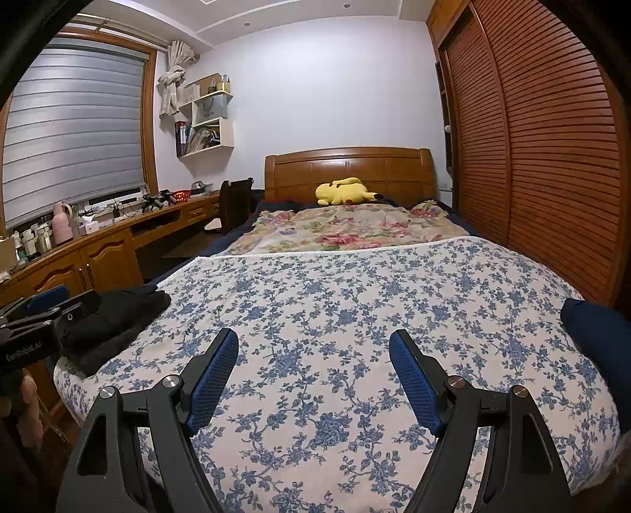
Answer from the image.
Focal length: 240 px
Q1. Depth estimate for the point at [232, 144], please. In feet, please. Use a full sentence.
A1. The depth at the point at [232, 144] is 7.6 feet.

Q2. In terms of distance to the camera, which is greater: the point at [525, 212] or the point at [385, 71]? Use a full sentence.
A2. Given the point at [525, 212] and the point at [385, 71], the farther one from the lens is the point at [385, 71].

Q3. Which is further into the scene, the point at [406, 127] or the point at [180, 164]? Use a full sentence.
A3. When the point at [406, 127] and the point at [180, 164] are compared by camera distance, the farther is the point at [180, 164].

